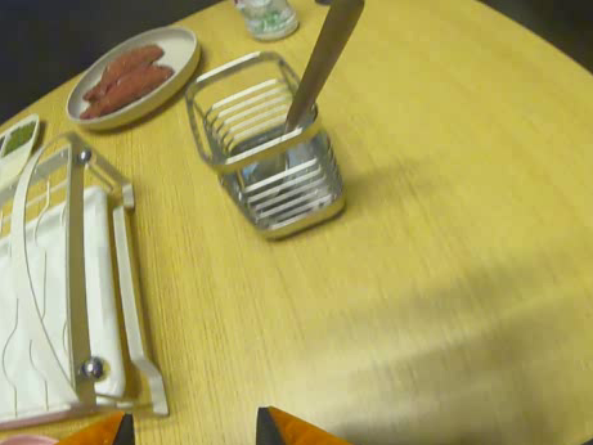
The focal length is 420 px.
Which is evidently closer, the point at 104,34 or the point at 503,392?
the point at 503,392

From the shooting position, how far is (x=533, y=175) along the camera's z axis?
25.6cm

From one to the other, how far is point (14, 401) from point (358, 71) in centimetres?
45.2

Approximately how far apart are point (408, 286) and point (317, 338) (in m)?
0.06

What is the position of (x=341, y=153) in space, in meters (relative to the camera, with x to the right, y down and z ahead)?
(0.036, -0.060, 0.320)

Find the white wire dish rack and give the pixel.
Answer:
(3,313)

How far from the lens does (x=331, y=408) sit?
20.7cm

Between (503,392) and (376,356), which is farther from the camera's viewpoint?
(376,356)

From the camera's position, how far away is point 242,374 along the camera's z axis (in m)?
0.23

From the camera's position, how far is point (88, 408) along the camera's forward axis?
16.8 centimetres

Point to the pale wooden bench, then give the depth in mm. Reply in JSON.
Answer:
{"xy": [453, 288], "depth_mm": 229}

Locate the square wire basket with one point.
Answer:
(266, 145)

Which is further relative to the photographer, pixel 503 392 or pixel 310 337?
pixel 310 337

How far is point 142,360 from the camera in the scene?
9.43 inches

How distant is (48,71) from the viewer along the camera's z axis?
58.5 centimetres

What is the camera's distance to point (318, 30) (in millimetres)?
443

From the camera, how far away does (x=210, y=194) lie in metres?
0.34

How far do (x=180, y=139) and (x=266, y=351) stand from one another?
0.26m

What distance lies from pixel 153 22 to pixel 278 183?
0.52 m

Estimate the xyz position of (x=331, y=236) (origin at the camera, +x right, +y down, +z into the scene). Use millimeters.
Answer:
(23, 10, 278)
